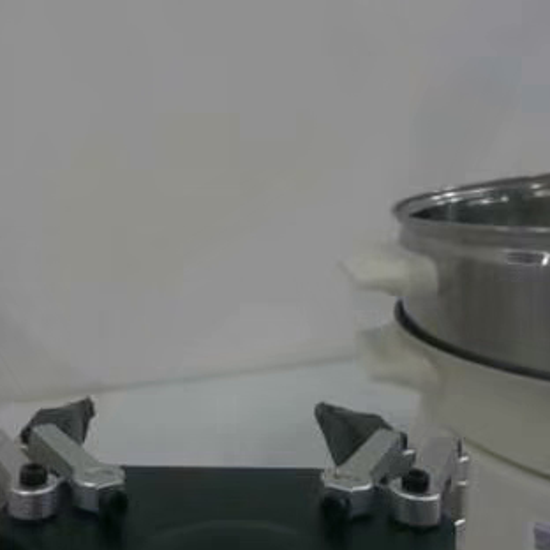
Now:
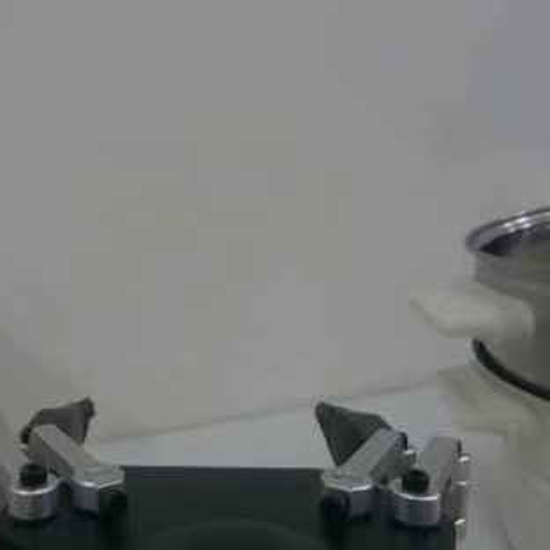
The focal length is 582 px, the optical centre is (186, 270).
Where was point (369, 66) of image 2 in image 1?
[329, 41]
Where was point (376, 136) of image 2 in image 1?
[332, 111]
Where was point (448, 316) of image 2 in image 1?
[365, 272]
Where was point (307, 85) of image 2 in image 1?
[268, 57]
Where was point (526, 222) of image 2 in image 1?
[453, 197]
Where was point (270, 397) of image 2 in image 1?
[218, 361]
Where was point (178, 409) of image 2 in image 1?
[128, 369]
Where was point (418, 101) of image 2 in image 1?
[374, 79]
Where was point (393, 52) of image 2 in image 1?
[353, 29]
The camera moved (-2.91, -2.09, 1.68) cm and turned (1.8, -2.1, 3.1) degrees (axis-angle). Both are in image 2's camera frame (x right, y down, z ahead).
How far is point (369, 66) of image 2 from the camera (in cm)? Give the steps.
In image 1: (329, 41)
Lens distortion: small
With the camera's turn undone = (329, 41) rotated by (-1.8, 2.1, -3.1) degrees = (338, 52)
Shift in x = 338 - 369 = -31 px
Pixels from centre = 338 - 186 = 152 px
Depth = (focal length · move right - pixels from centre · move ahead) / shift = (582 · (-2.91) - 152 · 1.68) / (-31) = (-1693.62 - 255.36) / (-31) = -1948.98 / (-31) = 62.9 cm
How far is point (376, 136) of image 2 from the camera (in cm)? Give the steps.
In image 1: (332, 111)
Lens distortion: small
With the camera's turn undone = (332, 111) rotated by (-1.8, 2.1, -3.1) degrees = (345, 121)
Shift in x = 345 - 376 = -31 px
Pixels from centre = 345 - 186 = 159 px
Depth = (focal length · move right - pixels from centre · move ahead) / shift = (582 · (-2.91) - 159 · 1.68) / (-31) = (-1693.62 - 267.12) / (-31) = -1960.74 / (-31) = 63.2 cm
